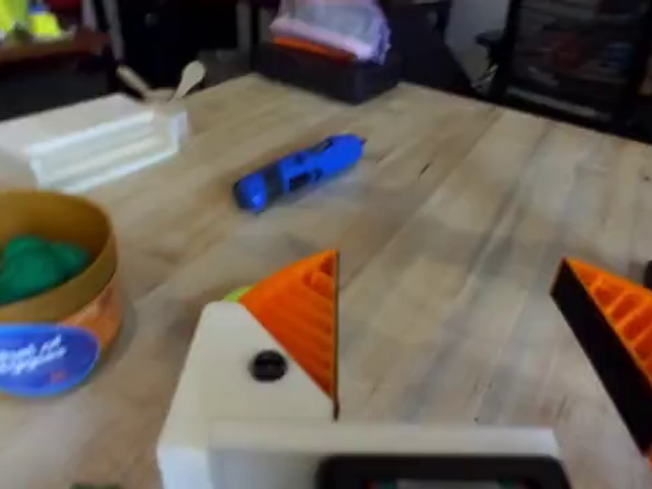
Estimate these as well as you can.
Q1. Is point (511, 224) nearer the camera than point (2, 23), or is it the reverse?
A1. Pretty sure it's point (511, 224).

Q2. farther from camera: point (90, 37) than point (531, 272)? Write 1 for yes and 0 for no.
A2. 1

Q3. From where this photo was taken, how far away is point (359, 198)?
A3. About 59.8 centimetres from the camera.

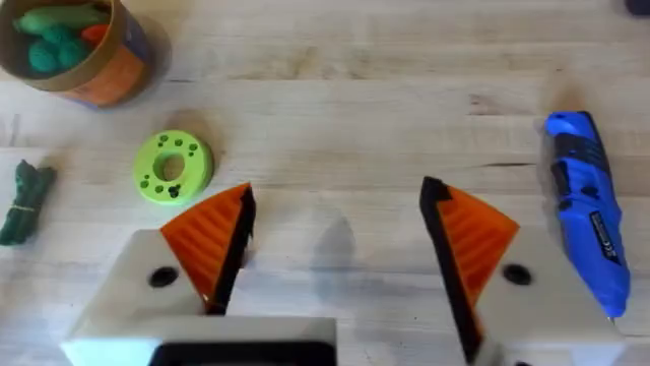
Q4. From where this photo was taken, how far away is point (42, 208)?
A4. About 45.0 centimetres from the camera.

